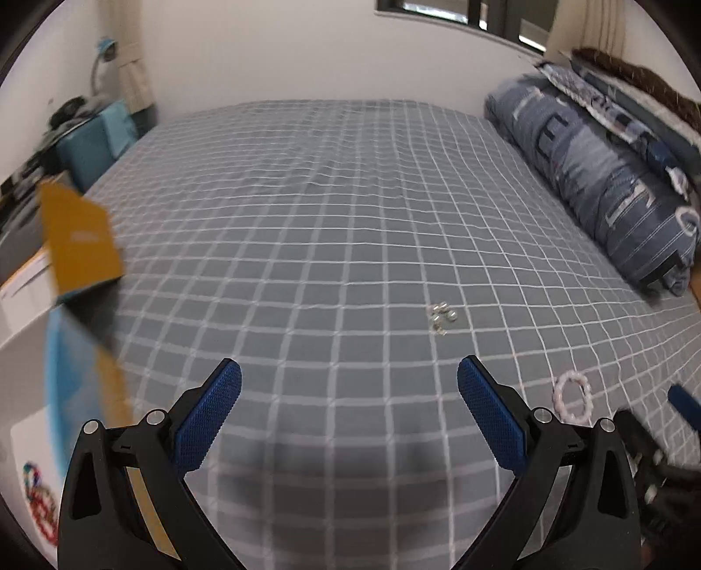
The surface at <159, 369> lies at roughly 223 mm from the camera.
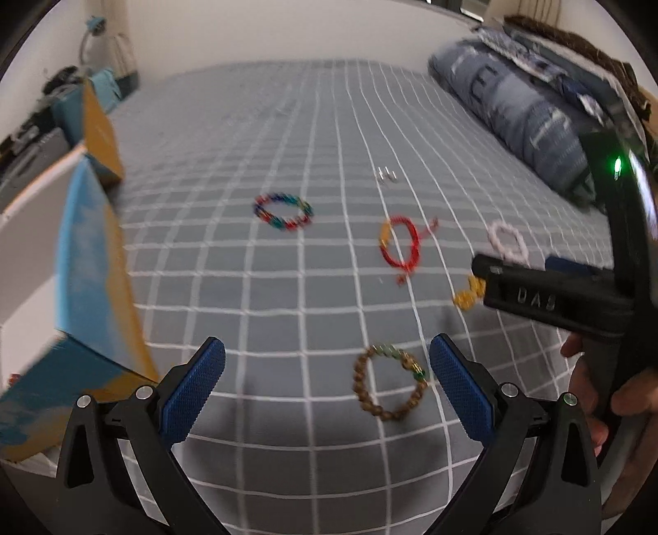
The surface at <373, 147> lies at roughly 415 mm from the camera.
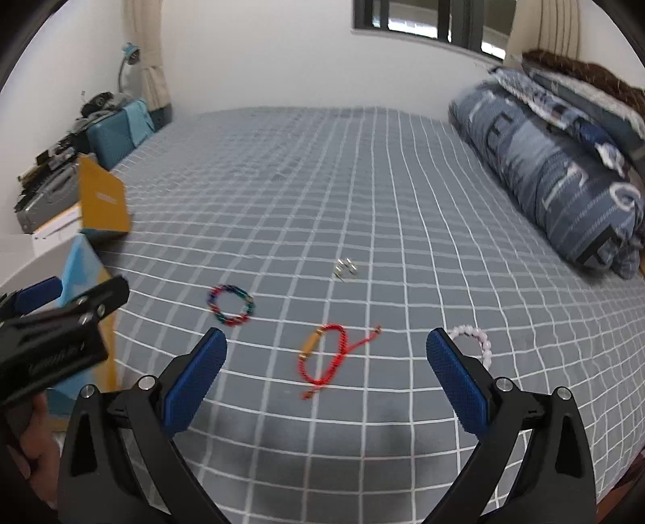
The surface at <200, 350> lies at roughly 84 mm from the camera.
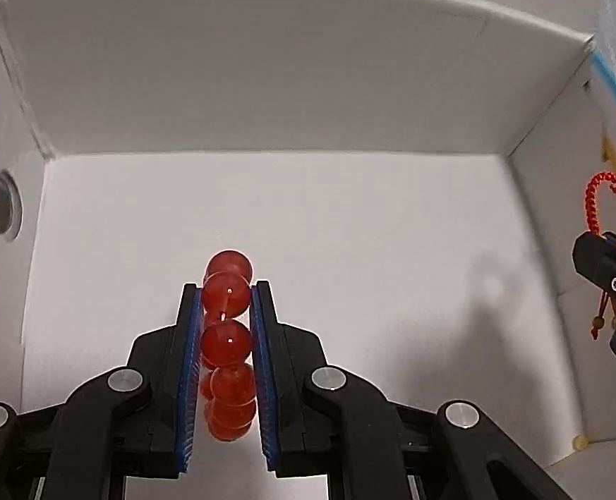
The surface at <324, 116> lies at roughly 233 mm from the camera.
